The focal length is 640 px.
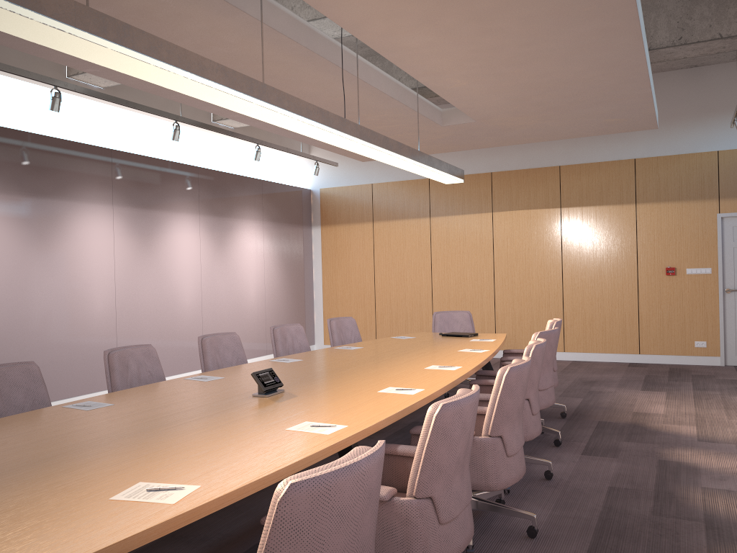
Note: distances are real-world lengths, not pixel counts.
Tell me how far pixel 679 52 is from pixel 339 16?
462cm

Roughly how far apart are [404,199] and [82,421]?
27.9ft

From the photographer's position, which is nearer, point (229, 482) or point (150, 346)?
point (229, 482)

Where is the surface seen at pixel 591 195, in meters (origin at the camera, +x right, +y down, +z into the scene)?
(3.42, -1.24, 9.76)

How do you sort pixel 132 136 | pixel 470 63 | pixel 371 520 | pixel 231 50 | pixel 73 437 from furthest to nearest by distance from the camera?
1. pixel 132 136
2. pixel 470 63
3. pixel 231 50
4. pixel 73 437
5. pixel 371 520

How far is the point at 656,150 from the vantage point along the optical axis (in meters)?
9.36

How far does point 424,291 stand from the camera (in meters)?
11.0

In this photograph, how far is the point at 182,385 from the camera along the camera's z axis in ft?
13.5

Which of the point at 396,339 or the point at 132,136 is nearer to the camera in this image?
the point at 396,339

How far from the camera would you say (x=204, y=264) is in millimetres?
9261

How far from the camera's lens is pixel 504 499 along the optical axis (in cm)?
401

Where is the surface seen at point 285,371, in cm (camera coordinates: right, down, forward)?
(-60, 68, 458)

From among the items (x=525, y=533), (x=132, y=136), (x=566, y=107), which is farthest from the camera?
(x=132, y=136)

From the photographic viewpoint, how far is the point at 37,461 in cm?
245

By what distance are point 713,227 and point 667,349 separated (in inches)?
73.4

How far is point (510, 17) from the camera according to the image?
165 inches

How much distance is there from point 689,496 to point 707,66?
23.8 feet

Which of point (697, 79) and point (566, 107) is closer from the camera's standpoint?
point (566, 107)

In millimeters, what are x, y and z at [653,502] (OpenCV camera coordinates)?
(1732, 1377, 3883)

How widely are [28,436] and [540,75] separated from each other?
466 cm

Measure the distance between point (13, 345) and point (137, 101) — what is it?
3.42m

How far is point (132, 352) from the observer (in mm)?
4641

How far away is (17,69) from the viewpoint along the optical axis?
17.4 feet
